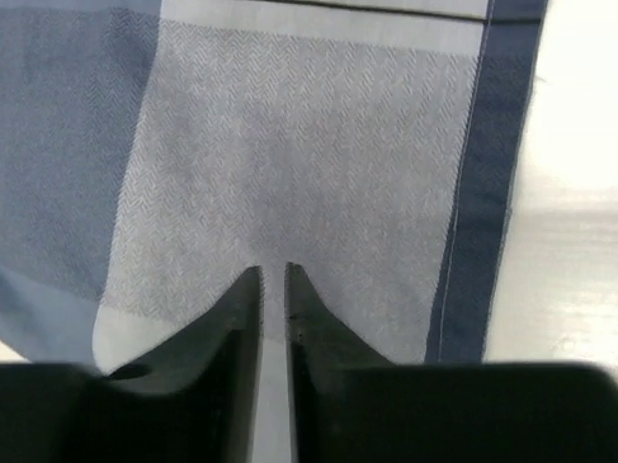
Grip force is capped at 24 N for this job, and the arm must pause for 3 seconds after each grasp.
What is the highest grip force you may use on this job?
The highest grip force allowed is 24 N.

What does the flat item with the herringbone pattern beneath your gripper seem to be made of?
It seems to be made of woven fabric.

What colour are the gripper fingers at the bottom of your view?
Black

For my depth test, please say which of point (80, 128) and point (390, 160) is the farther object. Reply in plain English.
I think point (80, 128).

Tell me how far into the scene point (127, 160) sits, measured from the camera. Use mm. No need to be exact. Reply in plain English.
The depth is 266 mm.

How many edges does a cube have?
A cube has 12 edges.

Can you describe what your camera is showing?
A dark gripper is held above a piece of grey and navy cloth lying on a pale, shiny surface.

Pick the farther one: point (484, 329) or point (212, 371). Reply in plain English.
Point (484, 329) is deeper.

